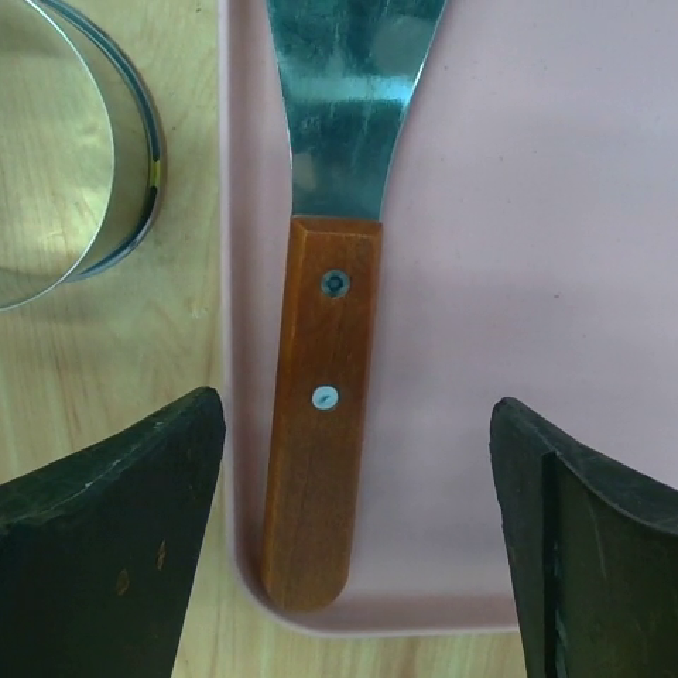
* **dist the metal scraper located at column 352, row 43 to the spatula handle located at column 332, row 274 (cm):** 5.4
* **depth of the metal scraper (cm):** 14.1
* **grip width for the spatula handle (cm):** 2.3
* **the spatula handle depth value (cm):** 14.4
